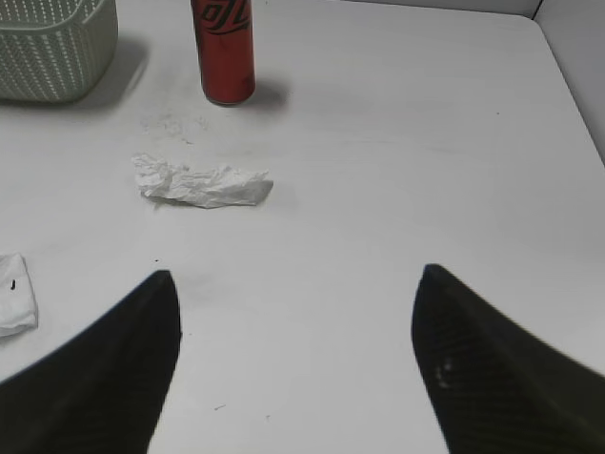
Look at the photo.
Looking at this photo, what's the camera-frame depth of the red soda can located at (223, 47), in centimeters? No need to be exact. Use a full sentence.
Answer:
In this image, the depth of the red soda can located at (223, 47) is roughly 42cm.
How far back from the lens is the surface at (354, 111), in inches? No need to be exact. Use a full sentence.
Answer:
In this image, the depth of the surface at (354, 111) is roughly 19in.
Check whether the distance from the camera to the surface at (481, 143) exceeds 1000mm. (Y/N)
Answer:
N
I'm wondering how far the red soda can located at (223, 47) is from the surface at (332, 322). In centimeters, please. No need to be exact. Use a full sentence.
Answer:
The estimated distance from the red soda can located at (223, 47) to the surface at (332, 322) is 26cm.
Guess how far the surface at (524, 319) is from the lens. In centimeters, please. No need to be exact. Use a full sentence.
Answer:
The surface at (524, 319) has a depth from the camera of 34cm.
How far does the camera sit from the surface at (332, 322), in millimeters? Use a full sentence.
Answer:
The distance from the camera to the surface at (332, 322) is 332mm.
